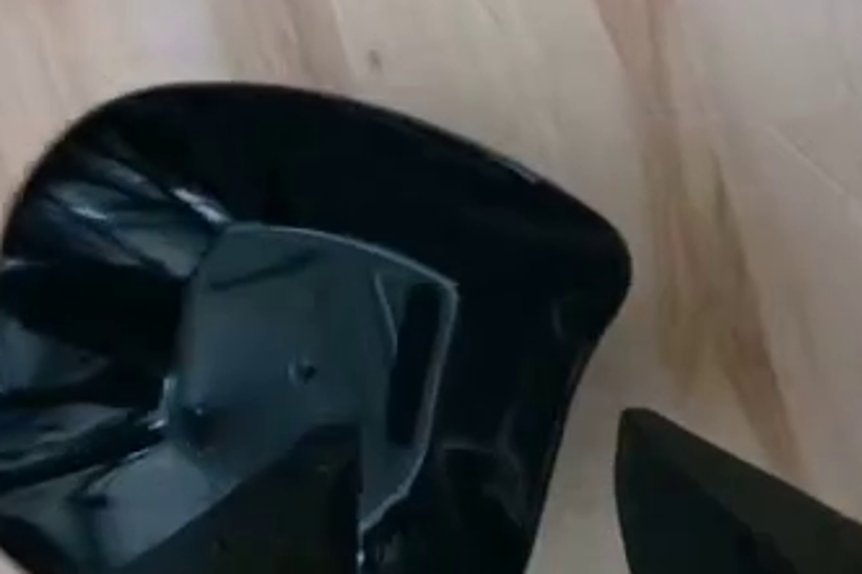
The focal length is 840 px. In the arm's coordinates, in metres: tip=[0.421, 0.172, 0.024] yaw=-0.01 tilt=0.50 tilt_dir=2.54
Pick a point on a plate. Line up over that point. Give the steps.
Plate: at (320, 323)
Where the gripper would land: (483, 443)
Offset right in the picture ≈ -0.018 m
Offset up in the picture ≈ 0.016 m
Picture right, in the arm's axes = (cos(yaw), sin(yaw)) = (cos(-0.01), sin(-0.01)) = (1.000, -0.010)
Picture up, in the arm's axes = (-sin(yaw), cos(yaw)) = (0.010, 1.000)
Move = offset right · picture right + offset up · picture up = -0.018 · (1.000, -0.010) + 0.016 · (0.010, 1.000) = (-0.018, 0.016) m
Target = tip + move = (0.421, 0.172) + (-0.018, 0.016) = (0.403, 0.188) m
Length of the move = √((-0.018)² + 0.016²) = 0.024 m
Lined up before the move (within 0.02 m)? 0.024 ≥ 0.02, so no
